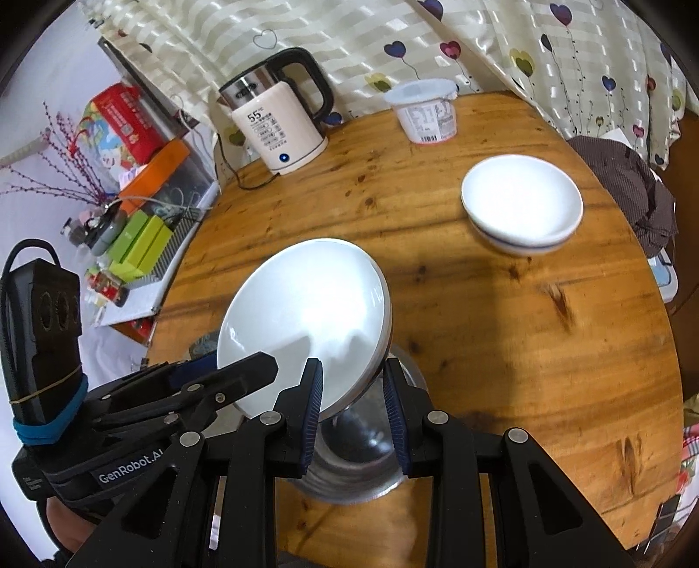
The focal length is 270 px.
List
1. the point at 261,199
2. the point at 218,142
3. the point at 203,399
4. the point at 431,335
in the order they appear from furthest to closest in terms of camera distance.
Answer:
the point at 218,142 > the point at 261,199 > the point at 431,335 > the point at 203,399

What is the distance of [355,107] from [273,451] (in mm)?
661

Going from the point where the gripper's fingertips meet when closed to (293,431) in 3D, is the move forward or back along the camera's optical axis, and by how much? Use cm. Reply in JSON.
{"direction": "back", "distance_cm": 5.5}

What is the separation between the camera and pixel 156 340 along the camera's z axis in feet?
1.364

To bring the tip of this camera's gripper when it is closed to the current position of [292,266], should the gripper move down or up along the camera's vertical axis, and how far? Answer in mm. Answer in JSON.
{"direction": "up", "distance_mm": 56}

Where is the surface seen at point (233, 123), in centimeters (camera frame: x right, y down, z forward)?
(-31.7, -47.1, 57.2)

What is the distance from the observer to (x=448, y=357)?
203 millimetres

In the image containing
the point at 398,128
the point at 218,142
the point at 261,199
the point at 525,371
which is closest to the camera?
the point at 525,371

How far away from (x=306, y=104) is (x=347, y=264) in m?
0.472

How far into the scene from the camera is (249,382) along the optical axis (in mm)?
129

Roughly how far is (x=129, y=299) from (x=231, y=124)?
60.2 centimetres

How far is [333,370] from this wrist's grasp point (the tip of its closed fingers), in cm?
3.7

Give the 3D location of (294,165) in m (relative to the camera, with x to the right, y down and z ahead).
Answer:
(-0.111, -0.265, 0.492)

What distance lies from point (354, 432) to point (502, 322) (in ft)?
0.497

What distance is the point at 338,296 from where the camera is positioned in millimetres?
171

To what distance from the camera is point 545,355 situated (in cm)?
16.6

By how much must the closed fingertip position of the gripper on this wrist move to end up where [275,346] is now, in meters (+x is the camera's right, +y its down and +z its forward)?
(-0.052, -0.002, 0.049)

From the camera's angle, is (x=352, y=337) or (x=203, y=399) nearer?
(x=203, y=399)

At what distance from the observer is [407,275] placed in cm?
26.0

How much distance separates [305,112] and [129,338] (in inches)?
48.27

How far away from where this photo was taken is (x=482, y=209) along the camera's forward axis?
0.671 ft

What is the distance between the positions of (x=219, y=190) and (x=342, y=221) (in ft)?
1.974

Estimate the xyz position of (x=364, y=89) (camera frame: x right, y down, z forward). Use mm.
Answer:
(33, -463, 470)

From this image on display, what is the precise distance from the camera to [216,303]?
374 millimetres

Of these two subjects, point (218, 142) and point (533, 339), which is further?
point (218, 142)

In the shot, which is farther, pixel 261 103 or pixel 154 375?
pixel 261 103

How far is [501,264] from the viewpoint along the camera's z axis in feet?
0.723
